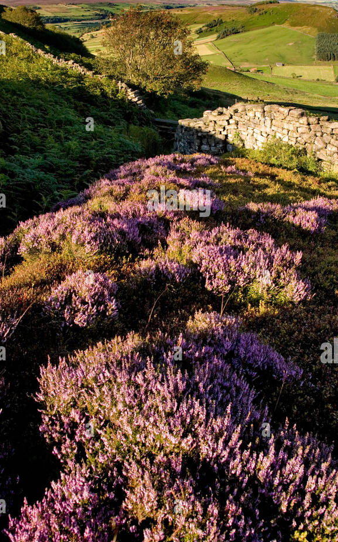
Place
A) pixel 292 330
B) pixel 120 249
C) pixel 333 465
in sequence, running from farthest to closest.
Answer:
pixel 120 249 → pixel 292 330 → pixel 333 465

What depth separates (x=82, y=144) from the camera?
12155 mm

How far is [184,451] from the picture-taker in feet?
8.78

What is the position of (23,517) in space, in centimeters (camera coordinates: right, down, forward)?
(-92, 156, 243)

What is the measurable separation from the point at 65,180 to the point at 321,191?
7.55 meters

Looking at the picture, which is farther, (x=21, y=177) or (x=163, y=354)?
(x=21, y=177)

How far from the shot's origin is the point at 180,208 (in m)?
6.83

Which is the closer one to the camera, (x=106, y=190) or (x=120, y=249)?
(x=120, y=249)

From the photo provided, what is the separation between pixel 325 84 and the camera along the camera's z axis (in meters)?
56.6

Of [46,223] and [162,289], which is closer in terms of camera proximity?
[162,289]

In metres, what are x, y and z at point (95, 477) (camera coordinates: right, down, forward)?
(-0.52, 1.46, 2.69)

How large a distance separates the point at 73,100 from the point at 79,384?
1645cm

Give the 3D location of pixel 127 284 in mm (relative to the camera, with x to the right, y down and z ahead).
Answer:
(-552, 153, 4634)

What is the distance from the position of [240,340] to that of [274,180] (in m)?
8.09

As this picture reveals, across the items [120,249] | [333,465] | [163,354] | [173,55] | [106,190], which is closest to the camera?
[333,465]

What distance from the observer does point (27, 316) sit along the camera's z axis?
4039 mm

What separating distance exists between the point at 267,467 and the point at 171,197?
19.0 ft

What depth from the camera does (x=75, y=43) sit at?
131ft

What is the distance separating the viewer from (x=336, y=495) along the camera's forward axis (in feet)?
8.18

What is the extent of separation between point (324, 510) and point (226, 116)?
16492mm

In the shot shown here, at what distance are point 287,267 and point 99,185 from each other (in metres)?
5.54

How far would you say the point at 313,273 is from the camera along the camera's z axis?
5264mm

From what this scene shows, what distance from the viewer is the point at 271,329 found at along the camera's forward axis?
13.4 feet
